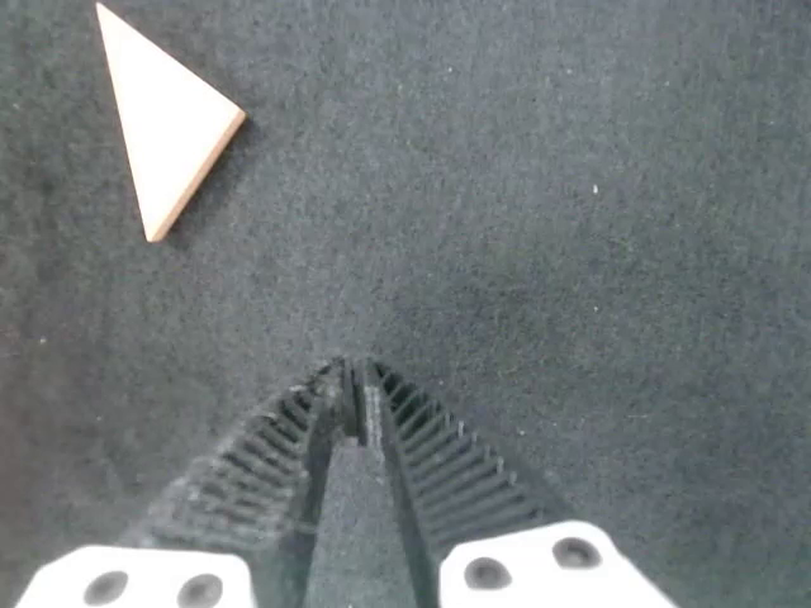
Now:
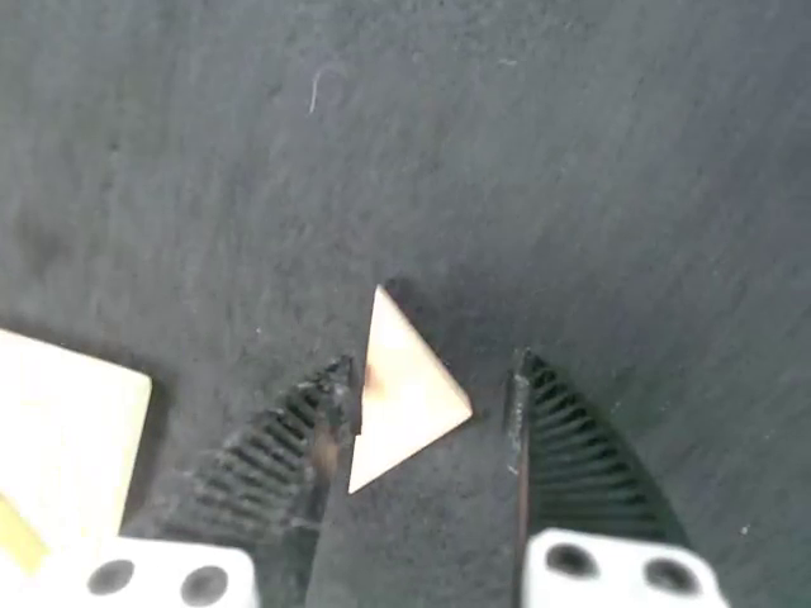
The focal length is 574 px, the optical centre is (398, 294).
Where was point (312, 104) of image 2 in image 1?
out of view
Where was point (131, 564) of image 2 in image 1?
on the gripper
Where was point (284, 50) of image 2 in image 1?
out of view
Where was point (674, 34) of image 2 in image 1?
out of view
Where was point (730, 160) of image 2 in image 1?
out of view
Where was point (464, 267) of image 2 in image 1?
out of view
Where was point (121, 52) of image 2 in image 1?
out of view
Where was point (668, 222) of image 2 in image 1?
out of view
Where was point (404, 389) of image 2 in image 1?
[163, 100]
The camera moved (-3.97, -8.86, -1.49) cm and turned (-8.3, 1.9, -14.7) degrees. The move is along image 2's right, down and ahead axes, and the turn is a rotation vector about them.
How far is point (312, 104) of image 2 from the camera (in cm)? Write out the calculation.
In image 1: out of view, so can't triangulate
Estimated depth ≈ 11.4 cm
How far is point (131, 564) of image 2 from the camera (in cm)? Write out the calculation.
In image 1: it moves with the camera, so can't triangulate
Estimated depth ≈ 7.5 cm
